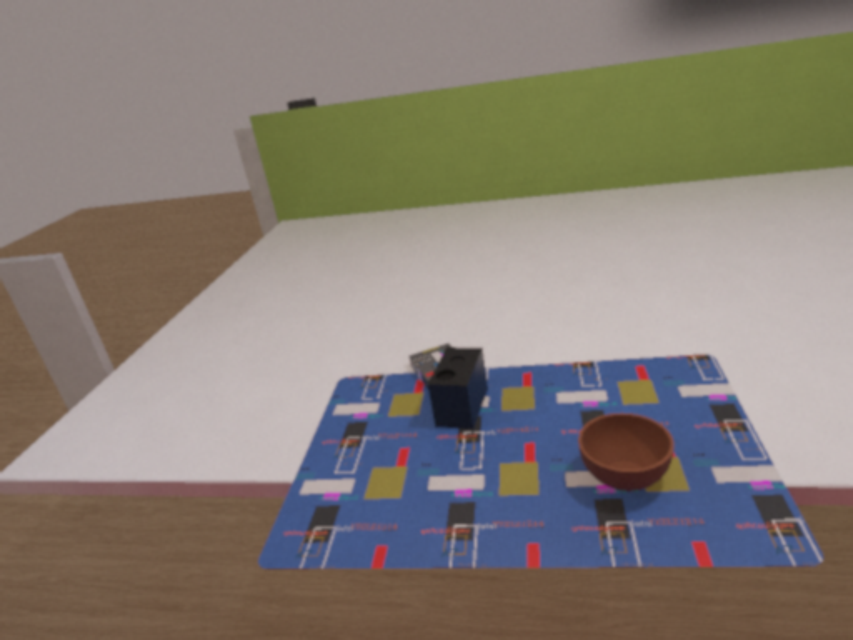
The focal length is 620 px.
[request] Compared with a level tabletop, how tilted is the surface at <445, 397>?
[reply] 90°
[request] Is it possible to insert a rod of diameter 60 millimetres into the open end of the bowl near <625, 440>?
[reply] yep
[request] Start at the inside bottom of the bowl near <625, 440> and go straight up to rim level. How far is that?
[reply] 49 millimetres
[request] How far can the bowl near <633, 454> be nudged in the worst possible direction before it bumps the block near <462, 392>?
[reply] 156 millimetres
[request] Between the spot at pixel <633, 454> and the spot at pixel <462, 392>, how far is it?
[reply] 222 millimetres
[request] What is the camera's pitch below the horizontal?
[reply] 27°
